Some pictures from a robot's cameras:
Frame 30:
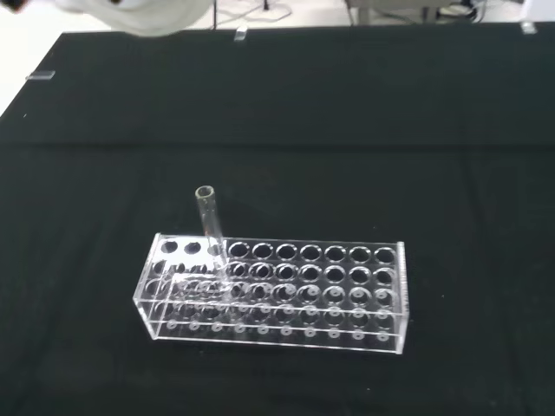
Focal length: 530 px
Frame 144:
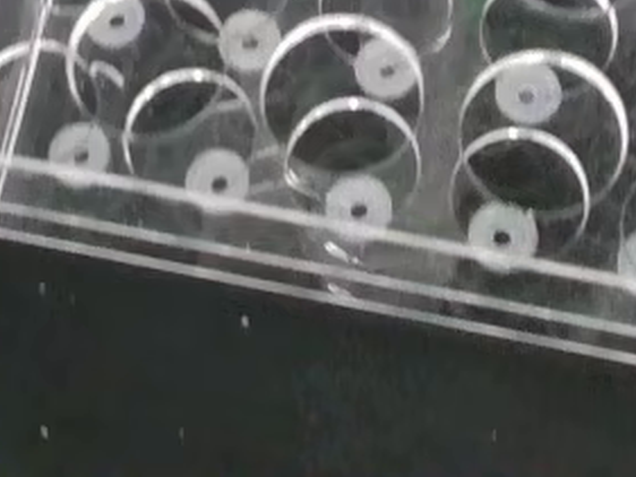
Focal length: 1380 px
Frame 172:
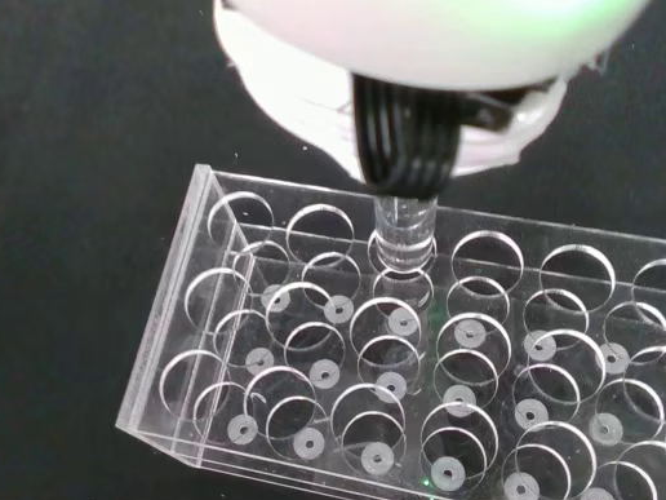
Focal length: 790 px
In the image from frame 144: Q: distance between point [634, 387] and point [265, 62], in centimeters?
8.0 cm
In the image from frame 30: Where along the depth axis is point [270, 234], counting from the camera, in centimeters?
62.5 cm
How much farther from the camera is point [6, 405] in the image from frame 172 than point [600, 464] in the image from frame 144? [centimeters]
6.4 cm
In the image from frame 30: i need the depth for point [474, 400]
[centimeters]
47.5 cm
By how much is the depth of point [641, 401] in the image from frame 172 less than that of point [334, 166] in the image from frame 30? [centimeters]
43.5 cm
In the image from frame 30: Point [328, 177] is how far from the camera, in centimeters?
68.7 cm
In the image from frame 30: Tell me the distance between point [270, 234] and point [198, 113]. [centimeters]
27.2 cm
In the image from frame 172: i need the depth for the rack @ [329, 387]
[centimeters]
27.4 cm
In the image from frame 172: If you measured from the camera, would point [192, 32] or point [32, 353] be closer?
point [32, 353]
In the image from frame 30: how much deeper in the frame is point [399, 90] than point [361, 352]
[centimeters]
29.5 cm
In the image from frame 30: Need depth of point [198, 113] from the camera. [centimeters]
80.1 cm
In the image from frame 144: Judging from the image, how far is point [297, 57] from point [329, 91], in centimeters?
0.8 cm
